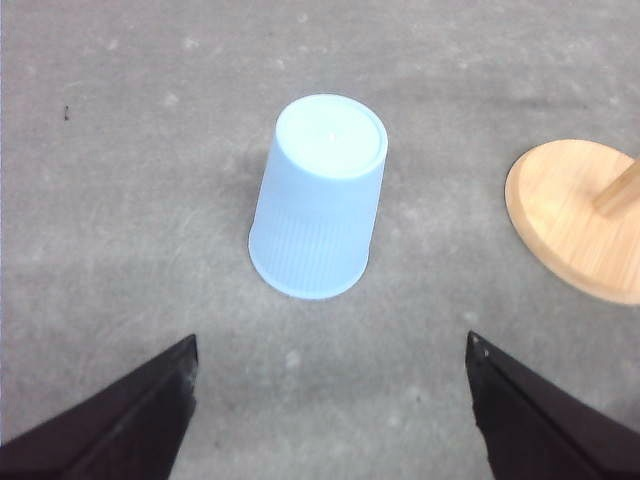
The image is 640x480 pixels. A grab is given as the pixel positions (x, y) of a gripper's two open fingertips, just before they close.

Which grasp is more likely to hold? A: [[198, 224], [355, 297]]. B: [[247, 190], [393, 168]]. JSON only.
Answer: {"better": "B", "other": "misses"}

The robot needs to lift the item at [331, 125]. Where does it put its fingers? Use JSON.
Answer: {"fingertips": [[246, 169], [394, 199]]}

